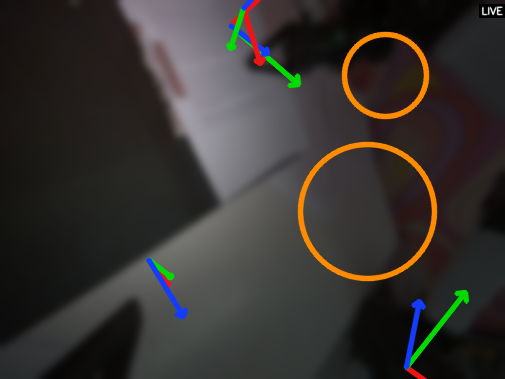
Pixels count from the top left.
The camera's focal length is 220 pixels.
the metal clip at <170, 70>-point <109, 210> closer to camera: Point <109, 210>.
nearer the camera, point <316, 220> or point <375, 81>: Point <316, 220>.
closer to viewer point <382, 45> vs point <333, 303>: Point <382, 45>.
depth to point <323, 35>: 32 cm.
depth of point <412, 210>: 67 cm.
